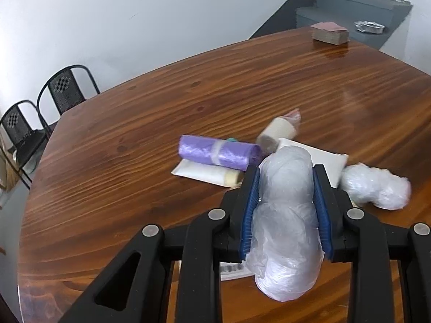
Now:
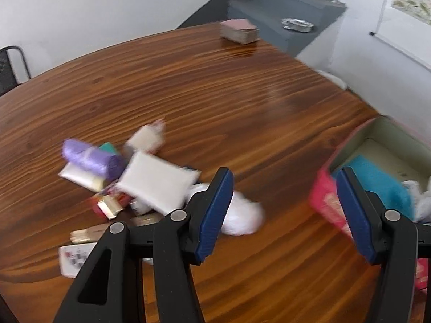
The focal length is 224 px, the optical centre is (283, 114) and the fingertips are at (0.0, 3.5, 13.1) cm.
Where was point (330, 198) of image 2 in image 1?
out of view
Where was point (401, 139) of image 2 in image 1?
out of view
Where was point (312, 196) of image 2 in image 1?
out of view
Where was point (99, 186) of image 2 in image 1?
[234, 180]
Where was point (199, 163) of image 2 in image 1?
[341, 148]
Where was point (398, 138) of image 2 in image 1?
out of view
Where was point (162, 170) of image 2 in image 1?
[317, 153]
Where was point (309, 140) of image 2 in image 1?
[426, 124]
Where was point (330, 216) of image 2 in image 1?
out of view
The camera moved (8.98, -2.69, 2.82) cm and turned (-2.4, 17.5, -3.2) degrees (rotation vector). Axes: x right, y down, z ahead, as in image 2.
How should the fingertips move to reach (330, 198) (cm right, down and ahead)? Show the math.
Same point in image 1: out of view, so can't triangulate
Depth by eye ≈ 22.1 cm
Right of the camera ≈ 5.0 cm
Down from the camera ≈ 8.9 cm
Offset = (right, down, depth) - fingertips = (5.0, 8.9, 22.1) - (0.0, 3.5, 13.1) = (5.0, 5.4, 9.0) cm
Would closing now pinch that exact spot? no
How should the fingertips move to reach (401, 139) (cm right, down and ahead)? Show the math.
Same point in image 1: out of view, so can't triangulate
Depth by eye ≈ 31.9 cm
Right of the camera ≈ 18.9 cm
Down from the camera ≈ 3.9 cm
Offset = (right, down, depth) - fingertips = (18.9, 3.9, 31.9) - (0.0, 3.5, 13.1) = (18.9, 0.4, 18.8) cm
Would closing now pinch that exact spot? no
